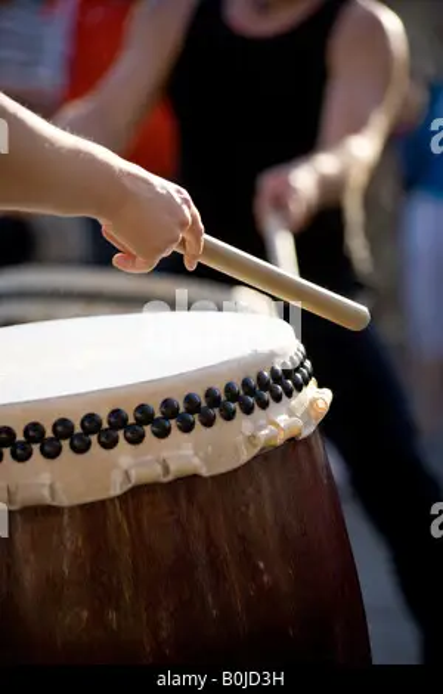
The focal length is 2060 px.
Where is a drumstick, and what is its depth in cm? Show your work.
Position in the image: (282, 284)
Edges: (180, 245), (368, 322)
Apparent size = √((368 - 180)² + (322 - 245)²) = 203 px
Physical size ≈ 22.0 cm
Distance = focal length · physical size / apparent size = 2060 · 22.0 / 203 = 223.3 cm
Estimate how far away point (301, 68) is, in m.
3.038
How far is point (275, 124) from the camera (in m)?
3.055
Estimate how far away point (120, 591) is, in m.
2.086
